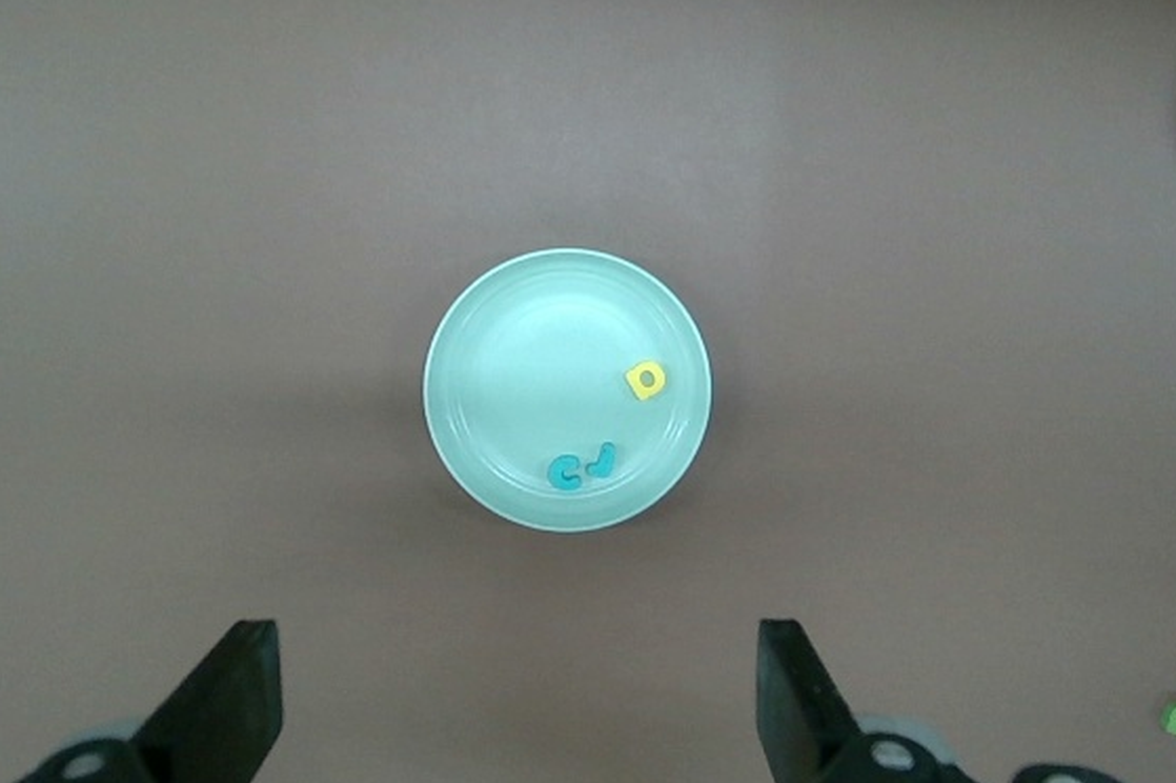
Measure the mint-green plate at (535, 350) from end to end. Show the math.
True size ≈ 19.7 cm
Edge pixels: (426, 390), (710, 390)
Size in the image = 710 - 426 = 284 px
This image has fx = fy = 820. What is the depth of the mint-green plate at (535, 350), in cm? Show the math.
Depth = focal length × true size / size in the image = 820 × 19.7 / 284 = 56.9 cm
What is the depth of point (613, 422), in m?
0.586
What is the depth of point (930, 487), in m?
0.601
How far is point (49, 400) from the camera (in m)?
0.585
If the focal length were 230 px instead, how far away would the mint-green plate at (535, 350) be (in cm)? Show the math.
Depth = focal length × true size / size in the image = 230 × 19.7 / 284 = 16.0 cm
